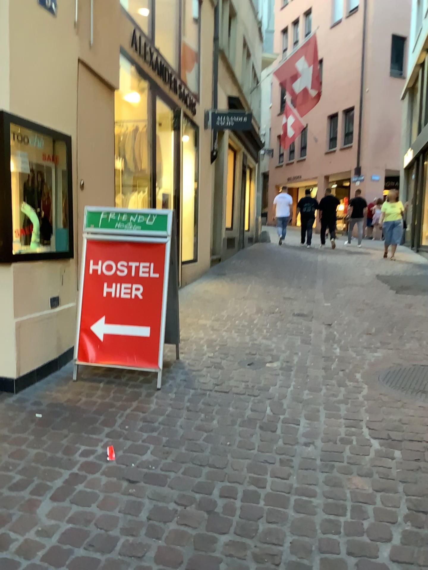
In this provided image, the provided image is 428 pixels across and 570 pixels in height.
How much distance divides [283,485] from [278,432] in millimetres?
480

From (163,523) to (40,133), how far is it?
2570 millimetres

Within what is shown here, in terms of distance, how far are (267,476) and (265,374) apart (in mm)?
1273

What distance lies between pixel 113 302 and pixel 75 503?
4.99ft

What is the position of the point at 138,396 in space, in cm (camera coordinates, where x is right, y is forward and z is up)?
(-46, 293, -73)

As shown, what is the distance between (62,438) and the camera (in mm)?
2367

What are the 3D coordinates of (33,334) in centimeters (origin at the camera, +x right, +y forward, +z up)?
(-118, 310, -36)

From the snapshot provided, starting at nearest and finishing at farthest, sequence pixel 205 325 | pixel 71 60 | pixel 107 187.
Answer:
1. pixel 71 60
2. pixel 107 187
3. pixel 205 325

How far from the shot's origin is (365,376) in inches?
130

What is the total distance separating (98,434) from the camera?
7.96ft

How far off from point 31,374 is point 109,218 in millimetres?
1151

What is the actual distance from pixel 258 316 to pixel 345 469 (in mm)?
2748

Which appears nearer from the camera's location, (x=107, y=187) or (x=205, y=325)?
(x=107, y=187)

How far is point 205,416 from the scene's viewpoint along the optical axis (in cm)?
268

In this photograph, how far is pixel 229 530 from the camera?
5.80 feet

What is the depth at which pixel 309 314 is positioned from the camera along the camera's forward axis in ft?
16.4

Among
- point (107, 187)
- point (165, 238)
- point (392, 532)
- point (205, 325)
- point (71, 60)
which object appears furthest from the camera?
point (205, 325)

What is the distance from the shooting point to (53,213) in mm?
3406

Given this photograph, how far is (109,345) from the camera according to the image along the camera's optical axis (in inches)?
126

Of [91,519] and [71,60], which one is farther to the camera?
[71,60]

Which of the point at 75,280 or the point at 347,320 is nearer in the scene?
the point at 75,280

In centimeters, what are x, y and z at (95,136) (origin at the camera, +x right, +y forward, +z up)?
(-93, 376, 114)

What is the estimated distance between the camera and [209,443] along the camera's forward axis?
2.37 metres
